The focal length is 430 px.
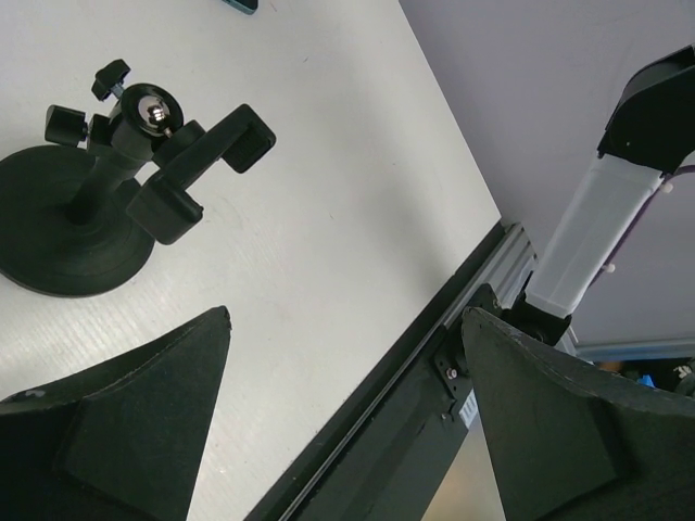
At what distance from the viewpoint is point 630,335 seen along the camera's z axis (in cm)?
79.2

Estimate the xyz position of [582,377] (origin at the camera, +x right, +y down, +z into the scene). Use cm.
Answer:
(4.7, 2.2, 8.5)

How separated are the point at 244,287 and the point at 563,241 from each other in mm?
314

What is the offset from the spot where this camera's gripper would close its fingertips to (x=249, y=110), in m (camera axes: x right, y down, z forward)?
(-0.048, -0.095, 0.060)

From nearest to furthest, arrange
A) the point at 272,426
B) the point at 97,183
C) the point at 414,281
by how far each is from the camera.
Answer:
the point at 97,183 < the point at 272,426 < the point at 414,281

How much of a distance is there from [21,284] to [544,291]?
46.7 cm

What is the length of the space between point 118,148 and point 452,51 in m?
0.68

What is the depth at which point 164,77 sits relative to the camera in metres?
0.38

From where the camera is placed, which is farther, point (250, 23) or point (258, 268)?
point (250, 23)

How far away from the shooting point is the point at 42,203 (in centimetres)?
28.9

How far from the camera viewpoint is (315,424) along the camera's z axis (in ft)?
1.35

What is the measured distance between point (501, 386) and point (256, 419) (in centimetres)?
30.7

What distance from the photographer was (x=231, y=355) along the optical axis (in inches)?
14.58

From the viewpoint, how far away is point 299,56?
0.51 meters

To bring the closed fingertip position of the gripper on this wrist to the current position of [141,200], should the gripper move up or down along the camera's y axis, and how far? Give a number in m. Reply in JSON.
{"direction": "up", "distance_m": 0.045}

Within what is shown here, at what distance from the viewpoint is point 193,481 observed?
0.384ft

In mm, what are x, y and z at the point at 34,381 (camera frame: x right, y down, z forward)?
(-206, 74, 274)

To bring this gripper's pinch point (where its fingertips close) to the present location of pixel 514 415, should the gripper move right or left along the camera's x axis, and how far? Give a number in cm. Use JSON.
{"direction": "right", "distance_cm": 4.2}

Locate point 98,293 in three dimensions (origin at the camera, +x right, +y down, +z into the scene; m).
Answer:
(-0.183, 0.019, 0.308)

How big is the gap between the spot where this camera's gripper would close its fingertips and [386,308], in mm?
371

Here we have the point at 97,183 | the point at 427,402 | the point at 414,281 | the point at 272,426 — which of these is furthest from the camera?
the point at 414,281

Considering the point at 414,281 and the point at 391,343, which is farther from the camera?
the point at 414,281

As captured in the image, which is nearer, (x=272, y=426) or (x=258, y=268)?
(x=272, y=426)

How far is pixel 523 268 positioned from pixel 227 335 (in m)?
0.73

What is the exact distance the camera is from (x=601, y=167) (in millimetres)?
368

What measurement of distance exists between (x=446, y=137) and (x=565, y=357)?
2.159 ft

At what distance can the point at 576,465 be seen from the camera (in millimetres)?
75
